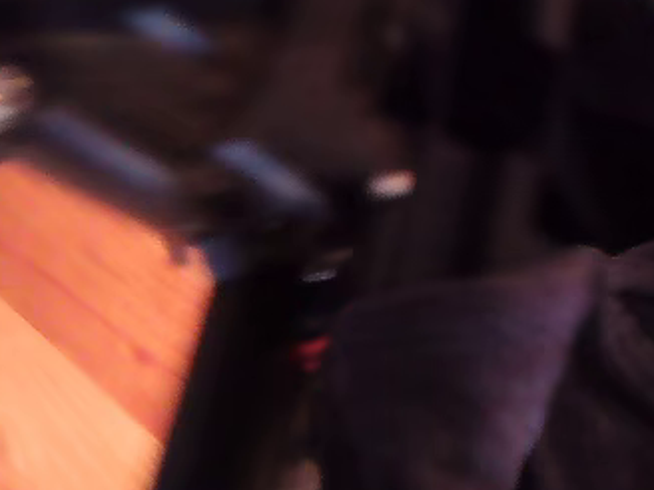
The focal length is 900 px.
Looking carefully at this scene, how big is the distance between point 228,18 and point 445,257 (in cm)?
4.1

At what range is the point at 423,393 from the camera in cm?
10.7

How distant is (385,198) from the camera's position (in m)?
0.119

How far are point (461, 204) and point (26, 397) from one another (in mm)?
200

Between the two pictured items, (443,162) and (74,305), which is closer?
(443,162)

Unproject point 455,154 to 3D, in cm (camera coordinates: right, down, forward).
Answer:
(1.8, -1.3, 12.8)

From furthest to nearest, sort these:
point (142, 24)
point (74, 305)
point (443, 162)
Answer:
point (74, 305)
point (443, 162)
point (142, 24)

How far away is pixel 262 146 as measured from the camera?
0.111 meters

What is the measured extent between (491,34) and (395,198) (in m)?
0.033

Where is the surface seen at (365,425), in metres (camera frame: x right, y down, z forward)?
(0.004, 0.021, 0.103)

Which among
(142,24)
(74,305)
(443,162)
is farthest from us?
(74,305)

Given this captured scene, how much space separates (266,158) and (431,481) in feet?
0.143

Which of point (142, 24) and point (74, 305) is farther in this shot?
point (74, 305)

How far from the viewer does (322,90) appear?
0.114 m

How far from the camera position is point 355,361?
10.7cm

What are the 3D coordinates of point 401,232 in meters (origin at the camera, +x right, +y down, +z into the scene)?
(0.010, -0.002, 0.120)

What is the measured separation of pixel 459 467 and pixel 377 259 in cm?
2.9

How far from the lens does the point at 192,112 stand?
109mm

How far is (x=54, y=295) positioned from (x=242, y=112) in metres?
0.180

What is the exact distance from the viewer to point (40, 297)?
27.5 centimetres

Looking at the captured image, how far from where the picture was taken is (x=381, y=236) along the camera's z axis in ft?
0.389

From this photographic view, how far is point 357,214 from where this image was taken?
0.117 m
